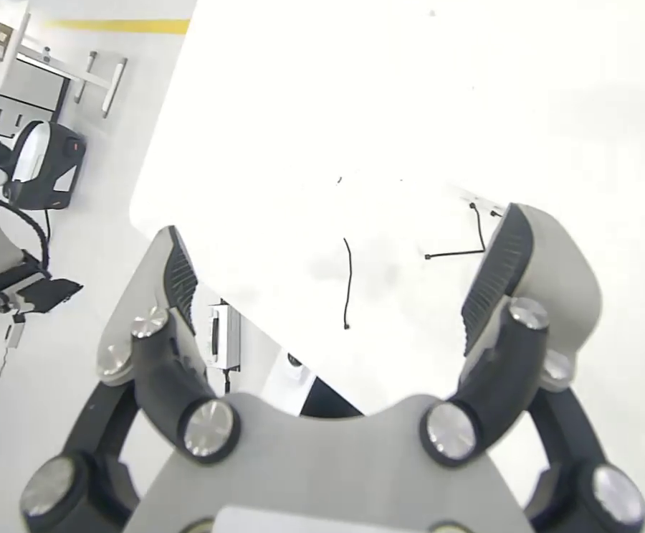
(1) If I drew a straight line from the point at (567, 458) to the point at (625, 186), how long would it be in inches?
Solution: Around 10 inches, point to point.
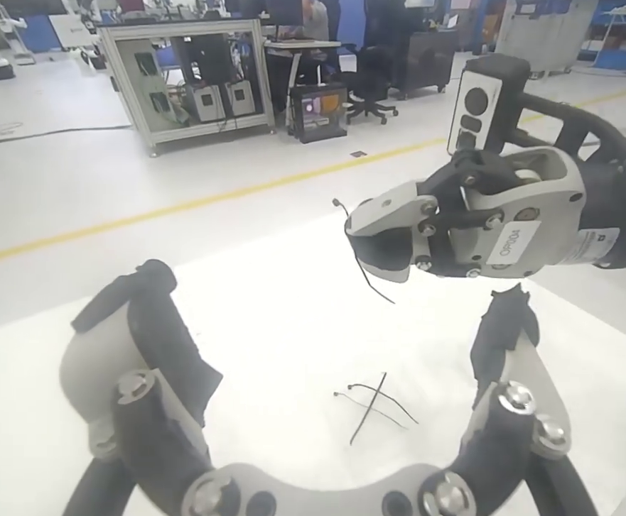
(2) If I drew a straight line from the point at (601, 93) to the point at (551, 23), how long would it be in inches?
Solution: Around 44 inches, point to point.
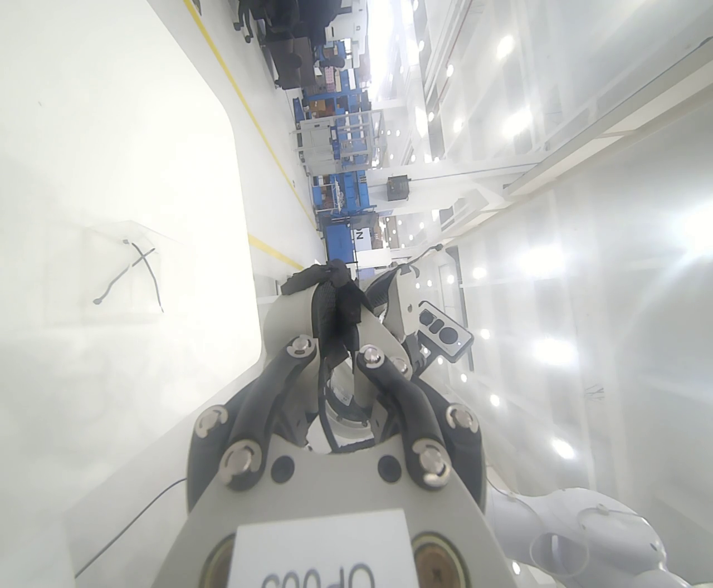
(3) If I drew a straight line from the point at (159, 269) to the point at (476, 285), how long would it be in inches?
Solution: Around 252 inches, point to point.
